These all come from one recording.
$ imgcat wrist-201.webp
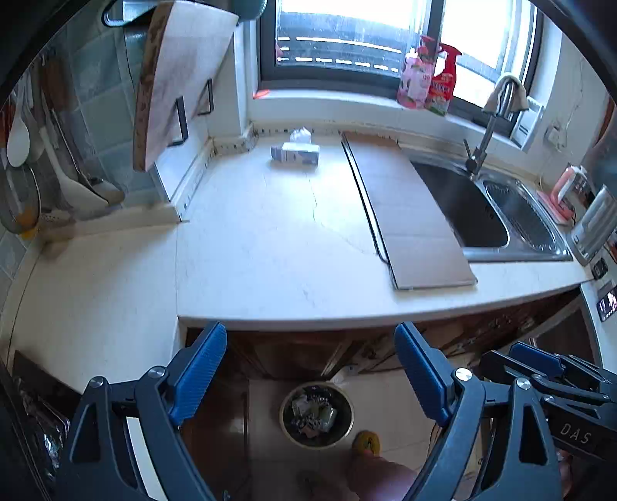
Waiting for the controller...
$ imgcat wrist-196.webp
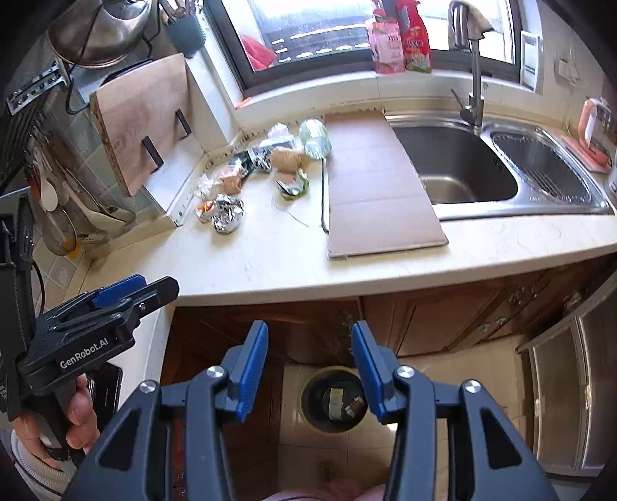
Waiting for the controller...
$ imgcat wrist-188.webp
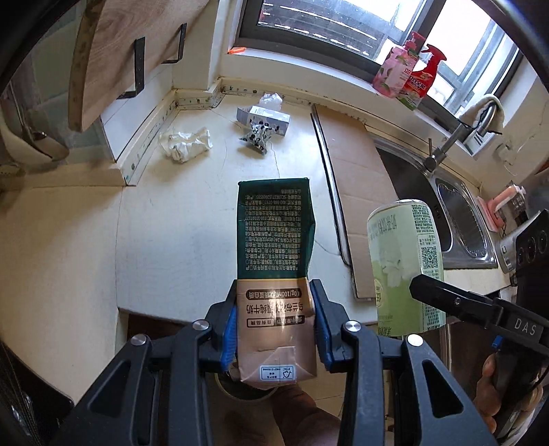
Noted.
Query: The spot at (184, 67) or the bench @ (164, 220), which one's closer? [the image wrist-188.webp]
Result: Pretty sure it's the bench @ (164, 220).
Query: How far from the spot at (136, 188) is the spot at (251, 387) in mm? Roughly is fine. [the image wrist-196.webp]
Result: Roughly 458 millimetres.
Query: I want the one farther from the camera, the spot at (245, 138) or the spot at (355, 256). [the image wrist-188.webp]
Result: That would be the spot at (245, 138).
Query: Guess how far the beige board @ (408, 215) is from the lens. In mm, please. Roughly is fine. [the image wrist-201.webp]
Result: Looks like 417 millimetres.
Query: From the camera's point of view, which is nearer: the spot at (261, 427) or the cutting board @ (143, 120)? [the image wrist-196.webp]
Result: Going with the cutting board @ (143, 120).
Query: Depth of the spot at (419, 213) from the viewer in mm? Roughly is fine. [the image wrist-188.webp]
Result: 140 millimetres.
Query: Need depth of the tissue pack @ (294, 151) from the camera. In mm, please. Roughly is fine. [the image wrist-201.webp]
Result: Around 492 millimetres.
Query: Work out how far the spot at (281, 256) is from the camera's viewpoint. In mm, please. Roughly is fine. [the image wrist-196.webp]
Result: I'd estimate 350 millimetres.
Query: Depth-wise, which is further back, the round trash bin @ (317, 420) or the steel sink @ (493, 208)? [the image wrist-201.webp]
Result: The round trash bin, I'd say.
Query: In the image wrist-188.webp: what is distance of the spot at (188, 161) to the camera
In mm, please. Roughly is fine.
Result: About 328 millimetres.
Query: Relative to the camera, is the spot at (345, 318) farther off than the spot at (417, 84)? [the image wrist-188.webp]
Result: No.
